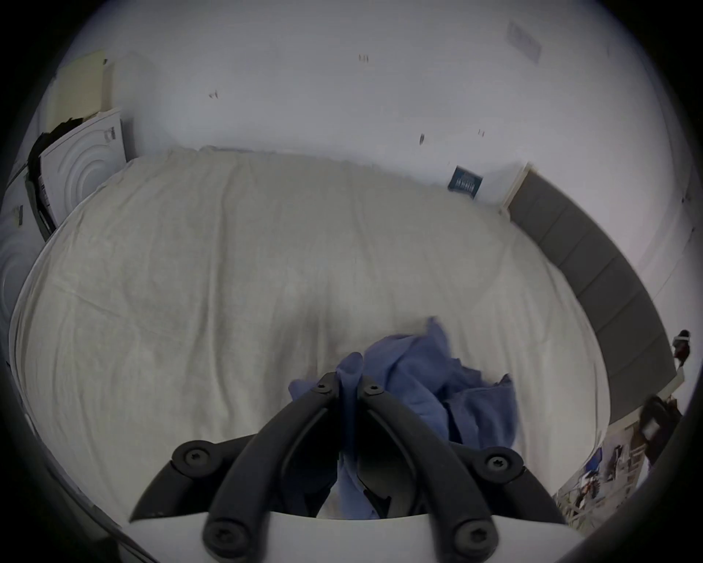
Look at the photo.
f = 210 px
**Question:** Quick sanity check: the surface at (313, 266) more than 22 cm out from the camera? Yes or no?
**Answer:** yes

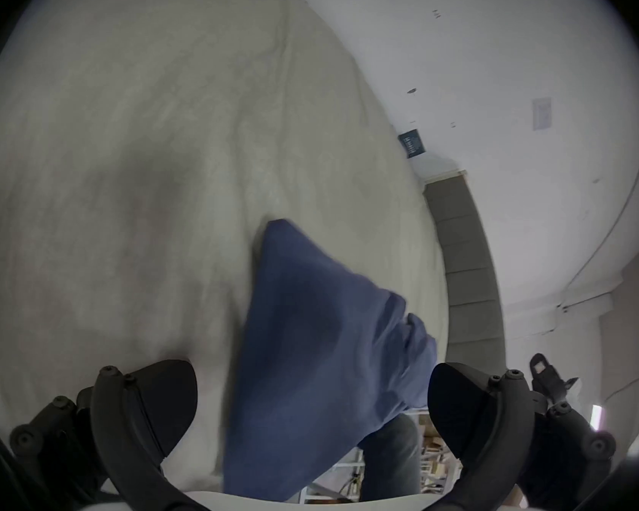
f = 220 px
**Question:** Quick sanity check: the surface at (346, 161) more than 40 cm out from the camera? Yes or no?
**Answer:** no

